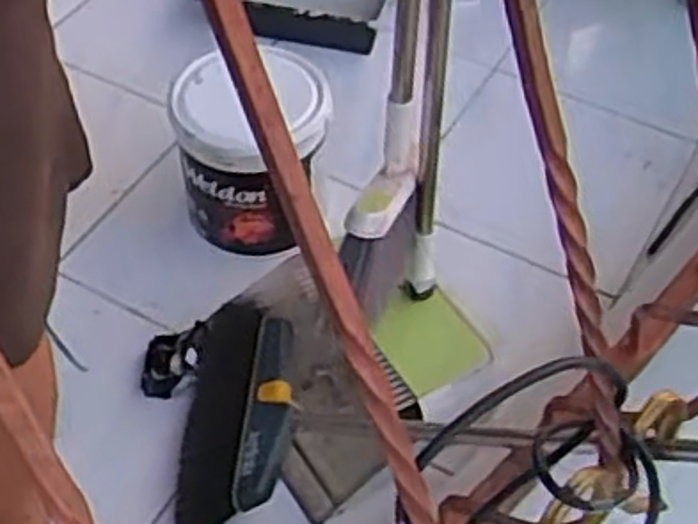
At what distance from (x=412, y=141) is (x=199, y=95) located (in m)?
0.342

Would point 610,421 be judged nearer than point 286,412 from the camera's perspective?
Yes

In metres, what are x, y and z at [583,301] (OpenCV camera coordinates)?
(0.121, 0.020, 0.533)

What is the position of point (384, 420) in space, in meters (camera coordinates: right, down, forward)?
(0.016, 0.069, 0.454)

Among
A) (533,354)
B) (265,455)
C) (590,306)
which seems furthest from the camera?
(533,354)

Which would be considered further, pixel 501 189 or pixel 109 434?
pixel 501 189

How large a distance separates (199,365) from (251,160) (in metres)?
0.226

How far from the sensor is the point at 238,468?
1.040 metres

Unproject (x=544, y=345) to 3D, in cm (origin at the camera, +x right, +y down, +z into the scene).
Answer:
(23.7, 10.1, 126.0)

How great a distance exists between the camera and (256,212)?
3.988 ft

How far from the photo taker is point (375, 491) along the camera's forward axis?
1.035 metres

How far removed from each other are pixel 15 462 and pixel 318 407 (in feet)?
1.176

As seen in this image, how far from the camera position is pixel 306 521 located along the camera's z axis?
1059 millimetres

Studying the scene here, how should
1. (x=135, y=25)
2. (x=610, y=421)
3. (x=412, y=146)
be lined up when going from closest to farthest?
(x=610, y=421)
(x=412, y=146)
(x=135, y=25)

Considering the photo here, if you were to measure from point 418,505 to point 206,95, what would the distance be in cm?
76.3

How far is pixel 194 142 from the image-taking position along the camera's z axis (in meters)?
1.143

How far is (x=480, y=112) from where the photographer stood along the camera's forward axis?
145.7cm

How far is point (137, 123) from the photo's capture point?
4.894ft

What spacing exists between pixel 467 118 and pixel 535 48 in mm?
1027

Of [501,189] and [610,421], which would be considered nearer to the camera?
[610,421]

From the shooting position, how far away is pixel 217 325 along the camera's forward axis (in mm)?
1142

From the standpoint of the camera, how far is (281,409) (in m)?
1.048

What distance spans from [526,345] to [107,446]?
51.5 centimetres
